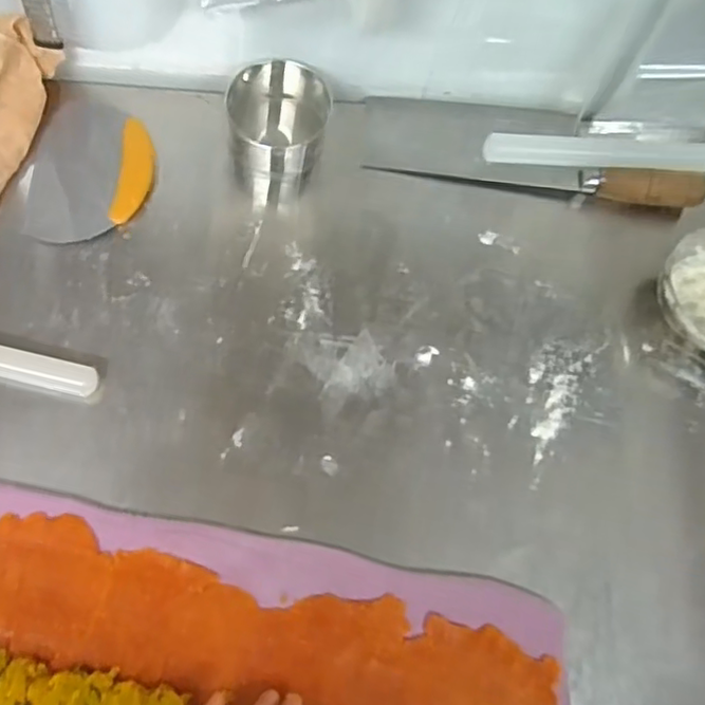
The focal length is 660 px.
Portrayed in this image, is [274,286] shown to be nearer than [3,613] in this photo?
No

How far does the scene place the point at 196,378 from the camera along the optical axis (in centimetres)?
55.5

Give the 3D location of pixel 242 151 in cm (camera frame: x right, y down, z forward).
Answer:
(-11.3, -19.9, 63.4)

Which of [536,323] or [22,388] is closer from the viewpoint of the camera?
[22,388]

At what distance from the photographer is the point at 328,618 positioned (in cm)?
50.0

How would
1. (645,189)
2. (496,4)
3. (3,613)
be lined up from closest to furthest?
(3,613), (496,4), (645,189)

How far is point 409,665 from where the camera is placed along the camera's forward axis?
0.50 meters

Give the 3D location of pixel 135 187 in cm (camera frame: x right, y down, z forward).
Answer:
(-20.6, -15.6, 58.7)

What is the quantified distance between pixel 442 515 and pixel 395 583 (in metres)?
0.07

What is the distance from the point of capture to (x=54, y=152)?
61.1 centimetres

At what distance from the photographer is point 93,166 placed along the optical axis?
0.67 meters

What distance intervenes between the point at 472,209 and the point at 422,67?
0.482 ft

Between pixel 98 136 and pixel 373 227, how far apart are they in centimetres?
31.8

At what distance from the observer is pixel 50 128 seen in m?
0.60

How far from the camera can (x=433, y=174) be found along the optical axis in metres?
0.66

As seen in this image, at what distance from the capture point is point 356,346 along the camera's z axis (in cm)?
58.5

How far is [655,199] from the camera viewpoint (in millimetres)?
658

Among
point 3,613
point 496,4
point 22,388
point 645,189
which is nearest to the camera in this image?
point 3,613

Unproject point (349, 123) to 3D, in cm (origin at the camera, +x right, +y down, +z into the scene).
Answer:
(-0.9, -23.4, 67.1)

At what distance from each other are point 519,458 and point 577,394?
0.256ft

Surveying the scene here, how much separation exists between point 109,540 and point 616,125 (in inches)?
24.74

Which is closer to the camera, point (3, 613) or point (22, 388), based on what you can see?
point (3, 613)

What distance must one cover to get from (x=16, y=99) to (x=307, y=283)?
0.33 metres
